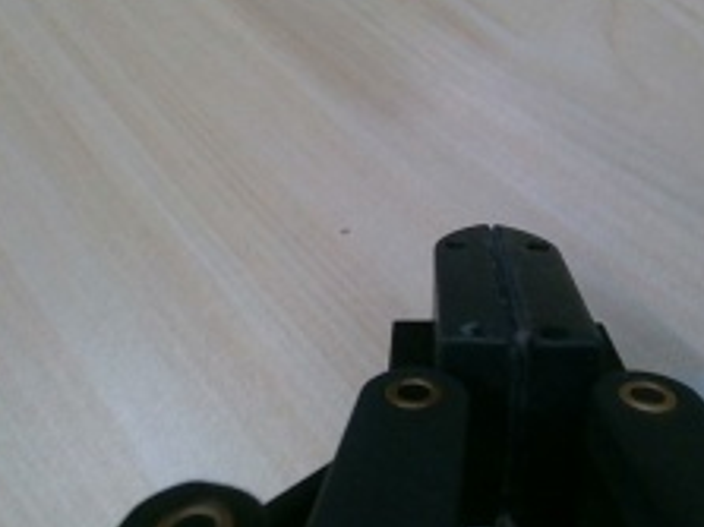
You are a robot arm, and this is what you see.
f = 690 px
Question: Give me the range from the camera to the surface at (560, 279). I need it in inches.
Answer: 3.4 inches

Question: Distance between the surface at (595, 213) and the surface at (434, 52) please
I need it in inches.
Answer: 2.3 inches

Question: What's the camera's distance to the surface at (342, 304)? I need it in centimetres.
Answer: 14.4 centimetres

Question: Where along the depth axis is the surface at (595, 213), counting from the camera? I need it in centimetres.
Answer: 13.8 centimetres

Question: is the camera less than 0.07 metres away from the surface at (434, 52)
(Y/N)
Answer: N

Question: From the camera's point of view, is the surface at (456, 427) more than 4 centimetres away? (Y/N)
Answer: Y

